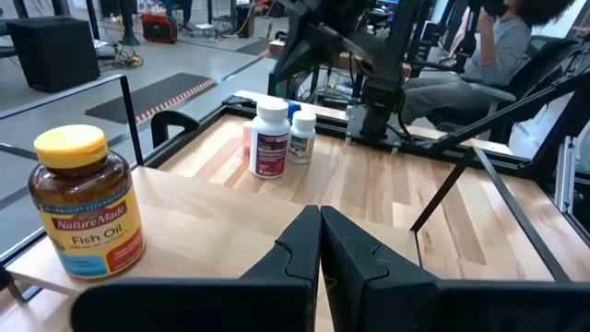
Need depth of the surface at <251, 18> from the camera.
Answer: 508 centimeters.
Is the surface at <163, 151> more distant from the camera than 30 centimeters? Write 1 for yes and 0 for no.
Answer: 1
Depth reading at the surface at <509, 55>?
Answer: 132 centimeters.
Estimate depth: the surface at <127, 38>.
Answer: 385 centimeters.
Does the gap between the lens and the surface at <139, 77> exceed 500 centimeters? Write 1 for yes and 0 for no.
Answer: 0
